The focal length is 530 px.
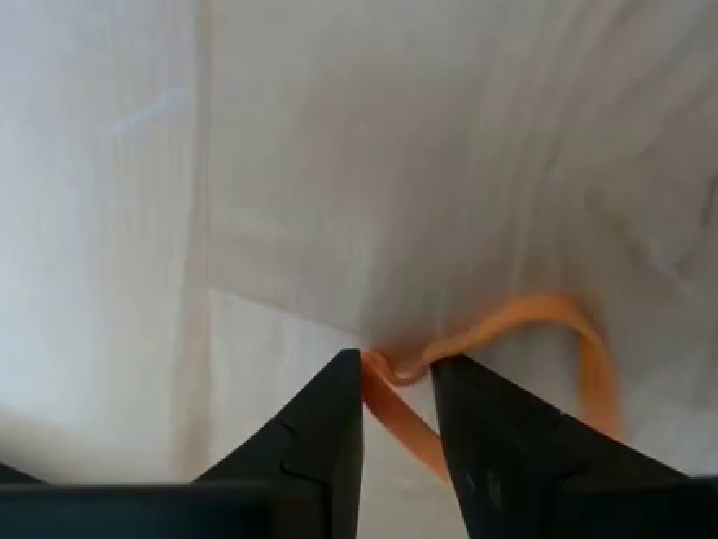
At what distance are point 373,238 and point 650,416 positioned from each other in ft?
0.194

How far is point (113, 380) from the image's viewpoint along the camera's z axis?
13.5cm

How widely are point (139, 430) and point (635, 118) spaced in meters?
0.137

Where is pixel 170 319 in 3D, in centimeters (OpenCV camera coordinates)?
(-4.3, 1.1, 11.8)

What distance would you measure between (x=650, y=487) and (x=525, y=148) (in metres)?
0.050

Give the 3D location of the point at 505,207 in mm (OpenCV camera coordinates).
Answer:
(23, -10, 83)

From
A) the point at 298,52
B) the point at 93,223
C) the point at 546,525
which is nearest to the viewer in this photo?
the point at 546,525

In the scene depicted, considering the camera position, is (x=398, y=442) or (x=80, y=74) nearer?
(x=80, y=74)

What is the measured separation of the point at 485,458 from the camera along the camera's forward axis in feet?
0.257

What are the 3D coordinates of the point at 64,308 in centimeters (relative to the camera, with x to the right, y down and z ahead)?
(-7.2, 1.0, 12.7)

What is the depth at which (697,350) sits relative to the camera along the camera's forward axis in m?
0.086

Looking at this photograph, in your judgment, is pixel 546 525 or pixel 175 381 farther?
pixel 175 381

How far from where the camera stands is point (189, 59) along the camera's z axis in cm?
8.9

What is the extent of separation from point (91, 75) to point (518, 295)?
0.284 feet

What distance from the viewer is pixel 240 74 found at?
0.287ft

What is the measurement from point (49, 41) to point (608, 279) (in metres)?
0.106

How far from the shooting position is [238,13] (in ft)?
0.272

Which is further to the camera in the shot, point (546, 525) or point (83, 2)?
point (83, 2)

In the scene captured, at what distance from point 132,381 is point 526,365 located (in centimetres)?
9.6

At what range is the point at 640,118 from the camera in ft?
0.237

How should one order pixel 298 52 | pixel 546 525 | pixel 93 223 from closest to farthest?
pixel 546 525
pixel 298 52
pixel 93 223

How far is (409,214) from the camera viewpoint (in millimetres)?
89

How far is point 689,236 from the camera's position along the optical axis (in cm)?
7.7
